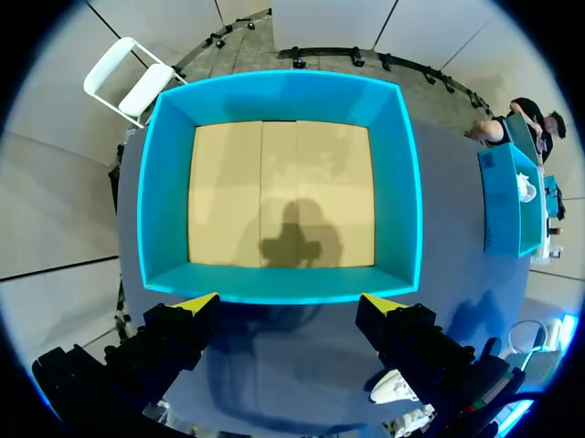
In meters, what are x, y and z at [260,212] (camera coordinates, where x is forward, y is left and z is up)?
(0.340, 0.055, 0.020)

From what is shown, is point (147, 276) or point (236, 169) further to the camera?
point (236, 169)

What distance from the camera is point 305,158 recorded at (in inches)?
13.36

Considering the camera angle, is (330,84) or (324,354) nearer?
(330,84)

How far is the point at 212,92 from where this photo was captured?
23.5cm

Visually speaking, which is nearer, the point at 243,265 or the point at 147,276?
the point at 147,276

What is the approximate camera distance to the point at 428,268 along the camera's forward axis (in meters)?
0.35

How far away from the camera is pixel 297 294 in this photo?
21.7 centimetres

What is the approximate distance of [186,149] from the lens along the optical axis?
31.6 centimetres

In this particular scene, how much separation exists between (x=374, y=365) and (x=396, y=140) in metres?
0.49

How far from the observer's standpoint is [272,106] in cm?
29.0

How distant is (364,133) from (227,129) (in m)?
0.27

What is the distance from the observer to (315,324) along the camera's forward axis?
34.4 centimetres

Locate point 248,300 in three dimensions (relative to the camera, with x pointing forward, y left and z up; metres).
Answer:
(0.204, 0.049, -0.088)

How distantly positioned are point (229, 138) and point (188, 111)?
10.0 cm

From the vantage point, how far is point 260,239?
1.116 feet

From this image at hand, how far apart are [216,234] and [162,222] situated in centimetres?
10.7
